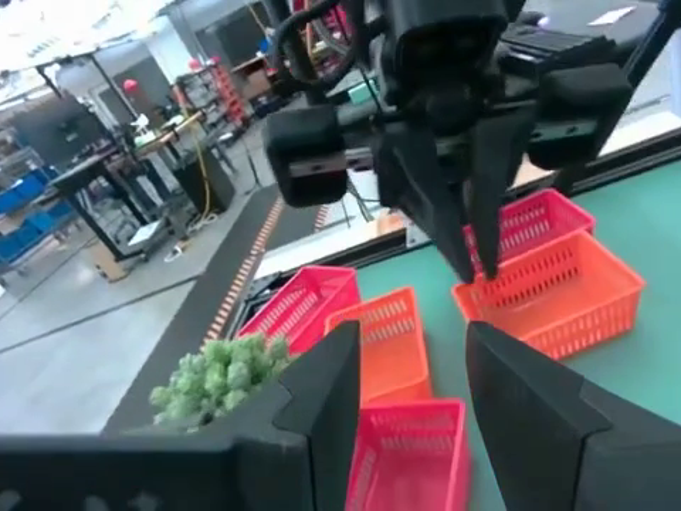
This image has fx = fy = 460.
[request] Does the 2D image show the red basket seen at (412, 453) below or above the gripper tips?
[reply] In the 2D image, the red basket seen at (412, 453) is below the gripper tips.
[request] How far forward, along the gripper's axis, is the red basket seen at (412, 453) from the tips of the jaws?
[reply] 233 mm along the approach axis.
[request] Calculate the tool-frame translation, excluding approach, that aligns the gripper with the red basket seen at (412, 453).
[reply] Shift 24 mm right and 250 mm down.
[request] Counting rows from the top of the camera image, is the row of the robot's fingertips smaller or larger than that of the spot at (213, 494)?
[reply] The row number is smaller for the robot's fingertips.
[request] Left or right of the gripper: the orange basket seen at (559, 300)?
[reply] Confirmed: right.
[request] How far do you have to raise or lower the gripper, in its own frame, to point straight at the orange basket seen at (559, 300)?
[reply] The gripper should go 152 mm down.
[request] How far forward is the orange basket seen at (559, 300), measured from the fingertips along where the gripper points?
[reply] About 349 mm, forward only.
